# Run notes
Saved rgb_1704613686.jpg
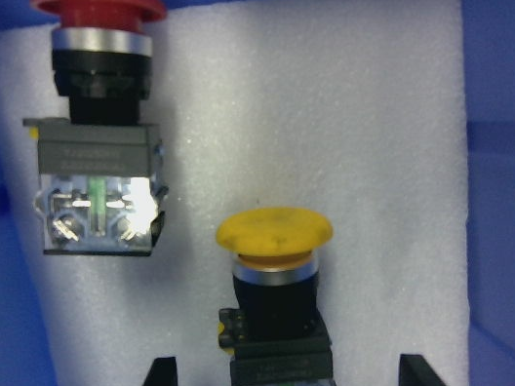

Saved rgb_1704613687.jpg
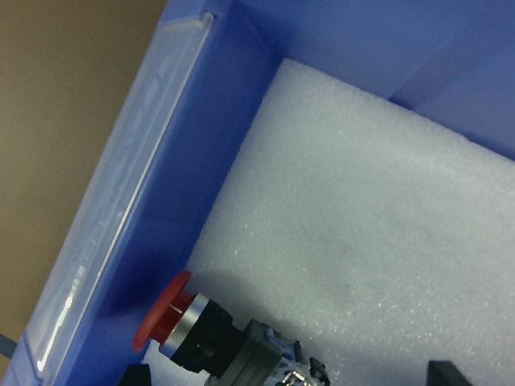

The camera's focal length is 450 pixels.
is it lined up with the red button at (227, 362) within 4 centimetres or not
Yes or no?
Yes
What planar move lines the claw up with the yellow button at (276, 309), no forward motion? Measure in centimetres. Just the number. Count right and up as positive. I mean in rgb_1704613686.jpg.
-0.4, 2.6
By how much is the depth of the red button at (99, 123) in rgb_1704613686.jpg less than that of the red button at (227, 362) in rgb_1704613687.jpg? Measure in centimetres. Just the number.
4.7
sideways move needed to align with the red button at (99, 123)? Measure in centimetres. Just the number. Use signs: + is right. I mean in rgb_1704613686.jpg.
-5.8
